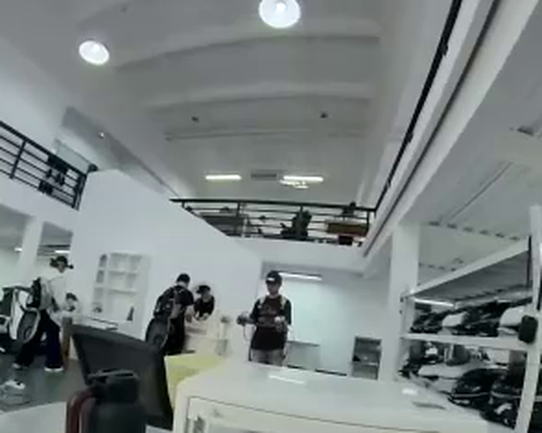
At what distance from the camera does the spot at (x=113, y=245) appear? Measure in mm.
4366
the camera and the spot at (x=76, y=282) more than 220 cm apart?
Yep.
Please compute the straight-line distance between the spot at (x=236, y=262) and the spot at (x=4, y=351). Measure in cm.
381.1
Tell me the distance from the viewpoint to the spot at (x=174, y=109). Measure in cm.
647.7
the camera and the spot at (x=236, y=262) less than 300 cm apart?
Nope.
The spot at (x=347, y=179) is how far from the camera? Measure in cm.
768.8
